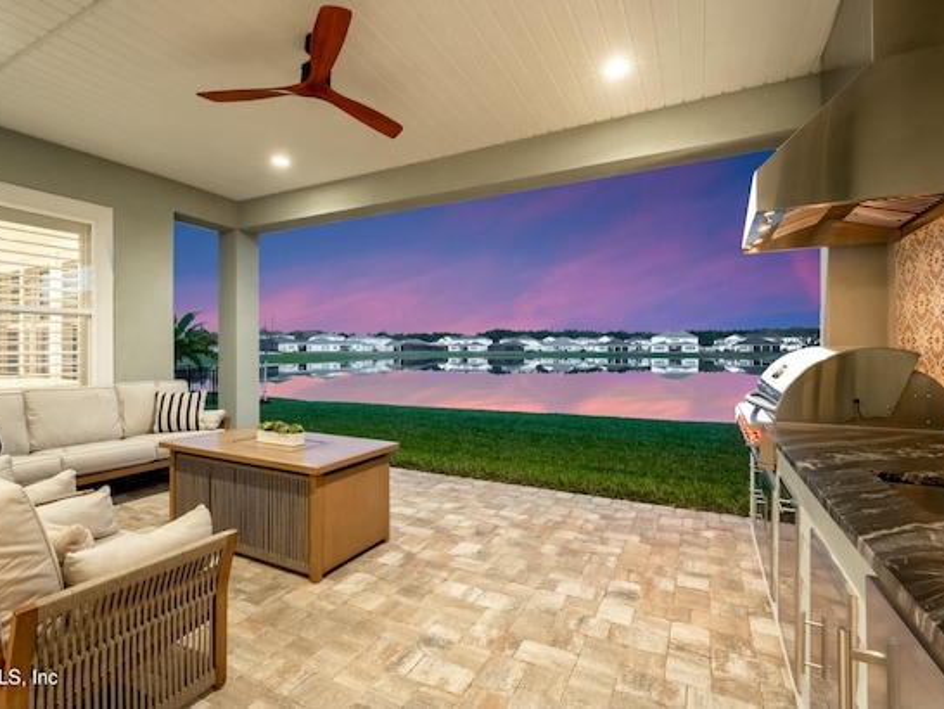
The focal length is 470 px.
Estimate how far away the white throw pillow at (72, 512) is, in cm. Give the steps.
Edges: (42, 522), (113, 501)
Actual size ≈ 27.7 cm
Size in pixels = √((113 - 42)² + (522 - 501)²) = 74 px
Distance = focal length · actual size / size in pixels = 470 · 27.7 / 74 = 175.9 cm
